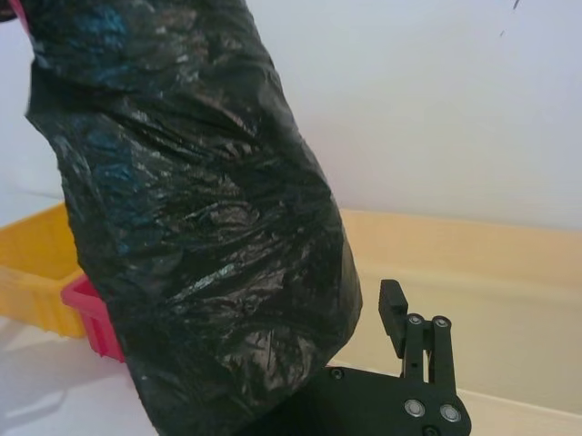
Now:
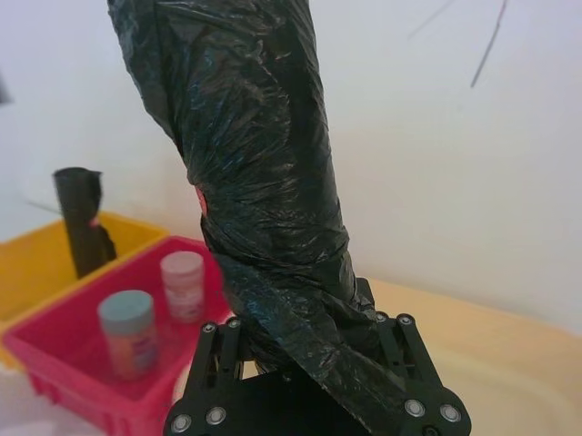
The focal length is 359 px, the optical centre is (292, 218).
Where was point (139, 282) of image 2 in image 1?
hidden
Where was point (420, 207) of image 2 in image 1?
[463, 140]
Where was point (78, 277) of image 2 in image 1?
hidden
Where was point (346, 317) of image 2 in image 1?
on the gripper
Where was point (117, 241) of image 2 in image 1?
hidden
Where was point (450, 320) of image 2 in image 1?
[505, 246]
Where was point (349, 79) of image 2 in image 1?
[386, 14]
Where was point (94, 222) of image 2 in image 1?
hidden
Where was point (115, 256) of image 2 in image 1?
hidden
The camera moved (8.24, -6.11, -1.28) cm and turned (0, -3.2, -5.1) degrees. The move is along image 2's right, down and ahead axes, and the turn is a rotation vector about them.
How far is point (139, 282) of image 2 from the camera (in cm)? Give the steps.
Same point in image 1: hidden, so can't triangulate
Depth ~ 46.3 cm
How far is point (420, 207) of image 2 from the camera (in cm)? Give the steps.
Same point in image 1: (463, 140)
Lens distortion: small
Corrected for the turn = (463, 140) rotated by (0, 3.2, 5.1) degrees = (495, 155)
Shift in x = 495 - 420 = 75 px
Pixels from centre = 495 - 292 = 203 px
Depth = (focal length * move right - pixels from centre * move ahead) / shift = (359 * 8.24 - 203 * (-1.28)) / 75 = (2958.16 - (-259.84)) / 75 = 3218 / 75 = 42.9 cm
